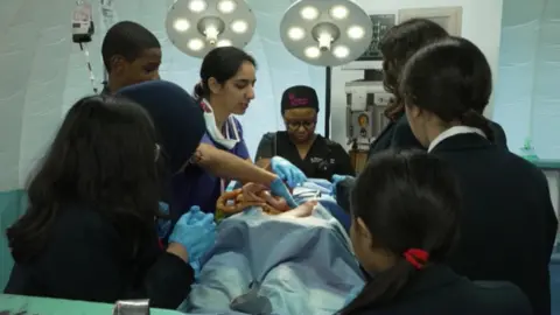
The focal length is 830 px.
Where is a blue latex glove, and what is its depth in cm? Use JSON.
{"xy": [195, 235], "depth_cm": 214.4}
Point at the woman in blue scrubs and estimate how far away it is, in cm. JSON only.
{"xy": [225, 133], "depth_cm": 291.1}
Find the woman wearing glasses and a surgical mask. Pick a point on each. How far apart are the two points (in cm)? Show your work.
Woman wearing glasses: pixel (303, 139), depth ≈ 353.5 cm
Surgical mask: pixel (216, 131), depth ≈ 276.1 cm
Gap across the image ≈ 31.2 cm
Depth gap = 353.5 − 276.1 = 77.4 cm
Distance = √(gap across the image² + depth gap²) = √(31.2² + 77.4²) = 83.5 cm
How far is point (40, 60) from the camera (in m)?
4.202
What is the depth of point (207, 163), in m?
2.579
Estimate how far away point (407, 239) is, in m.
1.749
